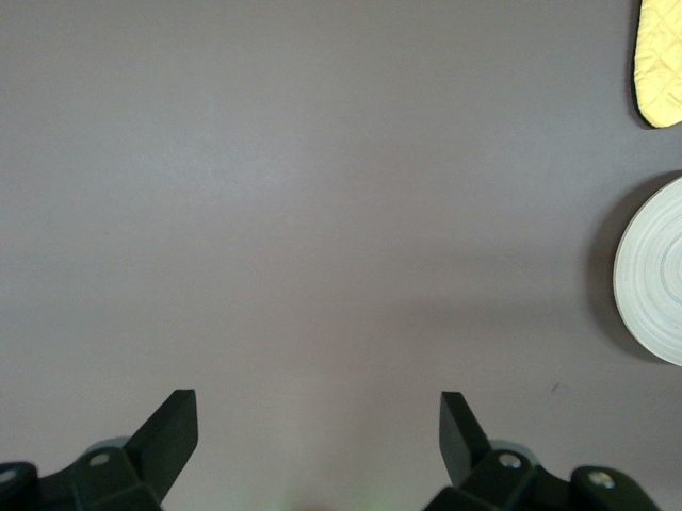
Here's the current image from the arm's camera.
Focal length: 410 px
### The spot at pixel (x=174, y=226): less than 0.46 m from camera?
no

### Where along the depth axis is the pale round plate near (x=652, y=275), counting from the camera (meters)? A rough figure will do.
0.61 m

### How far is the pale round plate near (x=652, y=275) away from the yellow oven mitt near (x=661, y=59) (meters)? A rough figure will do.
0.31 m

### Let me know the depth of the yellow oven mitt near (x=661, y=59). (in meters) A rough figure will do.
0.57 m

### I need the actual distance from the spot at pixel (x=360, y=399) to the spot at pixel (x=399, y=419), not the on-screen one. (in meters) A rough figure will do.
0.07 m

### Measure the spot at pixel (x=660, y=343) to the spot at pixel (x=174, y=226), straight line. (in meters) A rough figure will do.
0.76 m

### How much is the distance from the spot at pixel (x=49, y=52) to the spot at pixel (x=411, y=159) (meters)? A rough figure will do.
0.56 m

